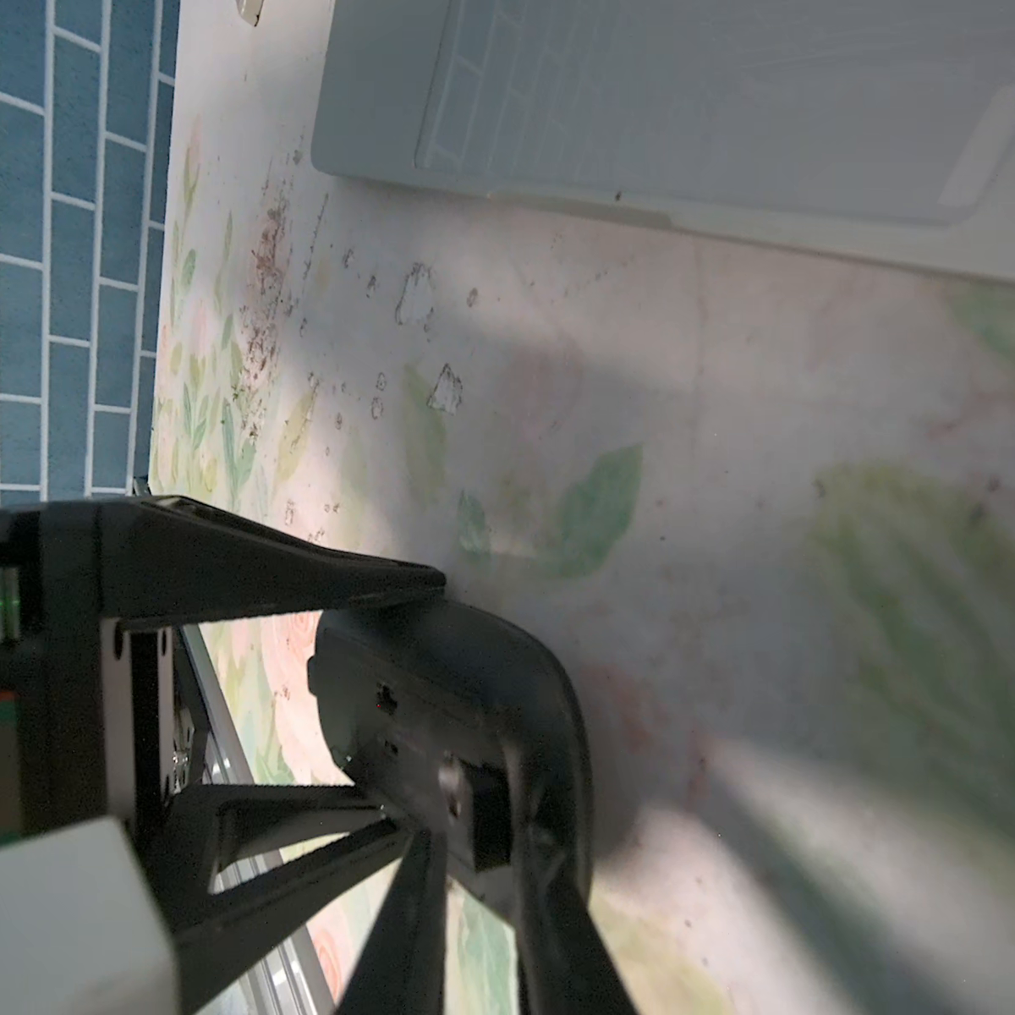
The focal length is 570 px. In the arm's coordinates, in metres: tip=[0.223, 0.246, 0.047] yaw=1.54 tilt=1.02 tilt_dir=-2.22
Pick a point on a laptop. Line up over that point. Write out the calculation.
Laptop: at (787, 131)
Spot straight below the gripper: (565, 814)
Gap right in the image: about 0.039 m
Gap up in the image: about 0.107 m
Image right, in the arm's axes = (cos(yaw), sin(yaw)) = (cos(1.54), sin(1.54)) = (0.031, 1.000)
Image up, in the arm's axes = (-sin(yaw), cos(yaw)) = (-1.000, 0.031)
Move = gap right * image right + gap up * image up = 0.039 * (0.031, 1.000) + 0.107 * (-1.000, 0.031) = (-0.106, 0.042) m
Target = tip + move = (0.223, 0.246) + (-0.106, 0.042) = (0.117, 0.288) m
Distance to move = sqrt((-0.106)^2 + 0.042^2) = 0.114 m
Lined up already (within 0.02 m)? 0.114 >= 0.02, so no
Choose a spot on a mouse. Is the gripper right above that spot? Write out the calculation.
Mouse: at (489, 693)
Spot straight below the gripper: (565, 814)
Gap right in the image: about -0.017 m
Gap up in the image: about 0.018 m
Image right, in the arm's axes = (cos(yaw), sin(yaw)) = (cos(1.54), sin(1.54)) = (0.031, 1.000)
Image up, in the arm's axes = (-sin(yaw), cos(yaw)) = (-1.000, 0.031)
Move = gap right * image right + gap up * image up = -0.017 * (0.031, 1.000) + 0.018 * (-1.000, 0.031) = (-0.019, -0.016) m
Target = tip + move = (0.223, 0.246) + (-0.019, -0.016) = (0.204, 0.230) m
Distance to move = sqrt((-0.019)^2 + (-0.016)^2) = 0.025 m
Lined up (within 0.02 m)? 0.025 >= 0.02, so no
